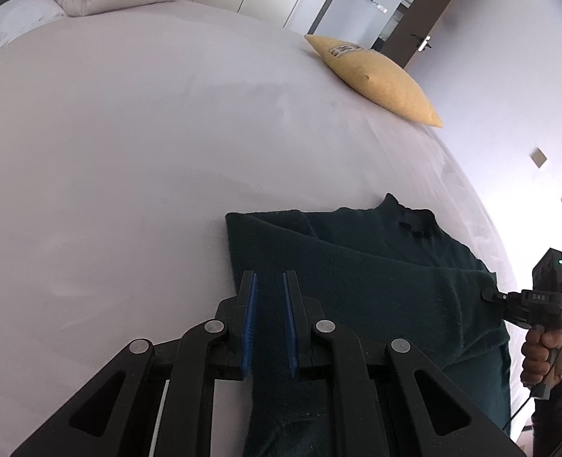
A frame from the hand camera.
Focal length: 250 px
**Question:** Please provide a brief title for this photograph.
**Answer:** Folding a Dark Garment on a Bed

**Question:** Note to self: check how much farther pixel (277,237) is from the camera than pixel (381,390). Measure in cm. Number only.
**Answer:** 10.8

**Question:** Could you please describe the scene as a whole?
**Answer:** A dark garment is spread on a bed covered with a plain, pale sheet, and a yellow-orange pillow lies toward the far side. The jaws of a black gripper with blue-edged tips extend into the foreground. At the right edge, a hand holds a similar black device against the garment.

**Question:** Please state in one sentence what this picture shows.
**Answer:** A dark garment lies partly folded on a pale bed, with a black gripper in the foreground and a hand holding another black device at the right edge.

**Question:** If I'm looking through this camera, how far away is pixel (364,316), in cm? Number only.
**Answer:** 16.0

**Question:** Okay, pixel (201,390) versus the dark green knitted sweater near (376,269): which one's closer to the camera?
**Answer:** pixel (201,390)

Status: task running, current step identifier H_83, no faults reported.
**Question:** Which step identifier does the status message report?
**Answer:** H_83

